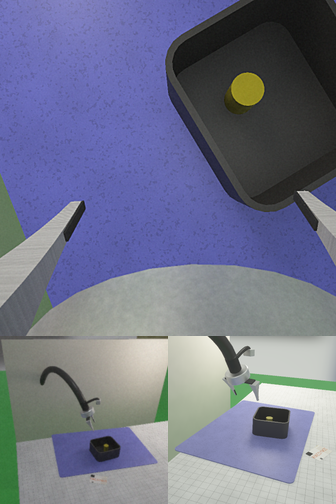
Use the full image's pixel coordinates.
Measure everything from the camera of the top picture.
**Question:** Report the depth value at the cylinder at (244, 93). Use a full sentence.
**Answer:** From the viewpoint of this photo, the cylinder at (244, 93) is 0.239 metres away.

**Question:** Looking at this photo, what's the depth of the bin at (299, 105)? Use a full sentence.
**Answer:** The estimated depth of the bin at (299, 105) from the camera is 0.273 metres.

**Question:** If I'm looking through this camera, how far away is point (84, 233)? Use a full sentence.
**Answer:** The depth of point (84, 233) is 0.281 metres.

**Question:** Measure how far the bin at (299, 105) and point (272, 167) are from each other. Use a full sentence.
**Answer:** Going straight from the bin at (299, 105) to point (272, 167) covers 0.065 metres.

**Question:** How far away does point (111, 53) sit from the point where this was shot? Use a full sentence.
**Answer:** Point (111, 53) has a depth from the camera of 0.283 metres.

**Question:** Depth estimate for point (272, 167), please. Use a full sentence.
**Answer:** From the look of it, point (272, 167) is 0.273 metres from the camera.

